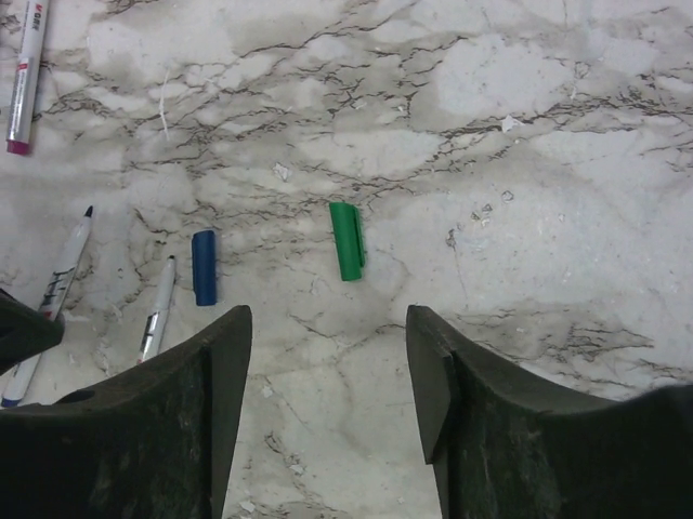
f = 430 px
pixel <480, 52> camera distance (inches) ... 8.6
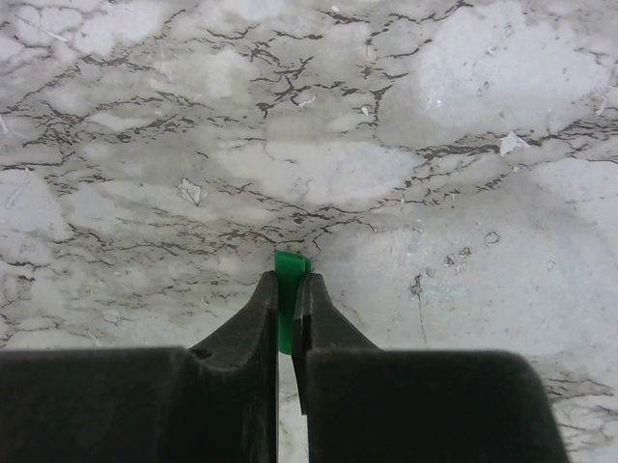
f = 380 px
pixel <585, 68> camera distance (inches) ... 5.2
